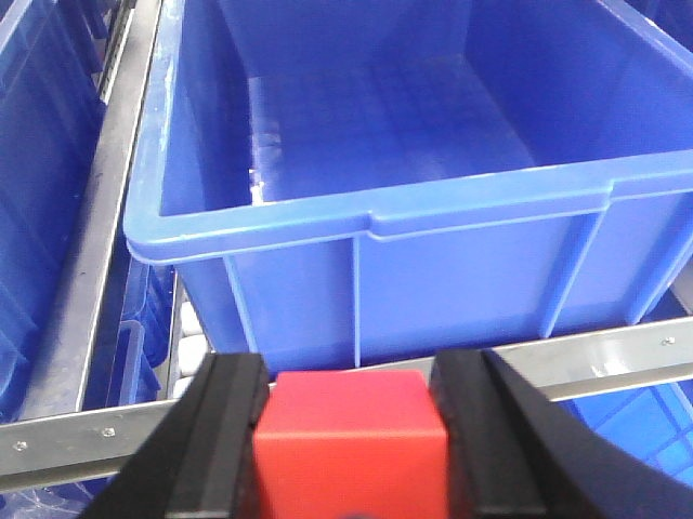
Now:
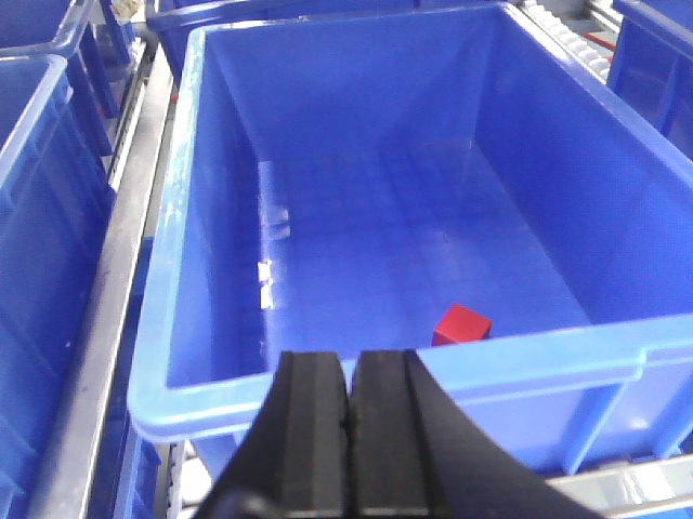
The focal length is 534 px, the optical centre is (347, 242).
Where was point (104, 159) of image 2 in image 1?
[94, 76]
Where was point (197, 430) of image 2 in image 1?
[191, 254]
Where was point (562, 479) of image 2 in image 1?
[538, 341]
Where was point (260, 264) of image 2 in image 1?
[251, 169]
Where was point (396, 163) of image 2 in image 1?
[386, 78]
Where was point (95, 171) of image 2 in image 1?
[86, 80]
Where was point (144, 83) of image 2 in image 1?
[132, 8]
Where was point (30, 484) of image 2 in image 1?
[33, 354]
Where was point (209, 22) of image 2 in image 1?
out of view
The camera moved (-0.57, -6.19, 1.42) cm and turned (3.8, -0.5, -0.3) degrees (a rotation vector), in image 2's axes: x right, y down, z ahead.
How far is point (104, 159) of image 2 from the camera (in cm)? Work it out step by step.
Same point in image 1: (94, 76)
Lens distortion: small
With the camera's turn undone = (94, 76) rotated by (-3.8, 0.5, 0.3) degrees = (105, 113)
Parallax in y = 113 - 159 = -46 px
Pixels from centre = 113 - 242 = -129 px
Depth = (focal length * move down - pixels from centre * move ahead) / parallax = (534 * (-6.19) - (-129) * 1.42) / (-46) = (-3305.46 - (-183.18)) / (-46) = -3122.28 / (-46) = 67.9 cm
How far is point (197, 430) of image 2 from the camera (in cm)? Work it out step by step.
Same point in image 1: (191, 254)
Lens distortion: small
With the camera's turn undone = (191, 254) rotated by (-3.8, 0.5, 0.3) degrees = (195, 289)
Parallax in y = 289 - 430 = -141 px
Pixels from centre = 289 - 242 = 47 px
Depth = (focal length * move down - pixels from centre * move ahead) / parallax = (534 * (-6.19) - 47 * 1.42) / (-141) = (-3305.46 - 66.74) / (-141) = -3372.2 / (-141) = 23.9 cm
